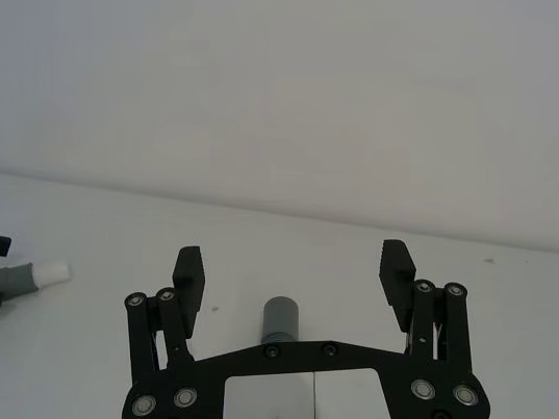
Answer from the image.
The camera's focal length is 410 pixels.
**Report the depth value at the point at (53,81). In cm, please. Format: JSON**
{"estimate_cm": 45.3}

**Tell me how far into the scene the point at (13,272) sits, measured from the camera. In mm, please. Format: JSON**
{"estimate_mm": 339}

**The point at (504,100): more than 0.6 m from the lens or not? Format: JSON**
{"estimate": false}

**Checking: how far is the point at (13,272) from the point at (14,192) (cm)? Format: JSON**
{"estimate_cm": 19.4}

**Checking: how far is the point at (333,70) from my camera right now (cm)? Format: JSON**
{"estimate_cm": 38.8}

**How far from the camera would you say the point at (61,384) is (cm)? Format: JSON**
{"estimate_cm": 28.9}

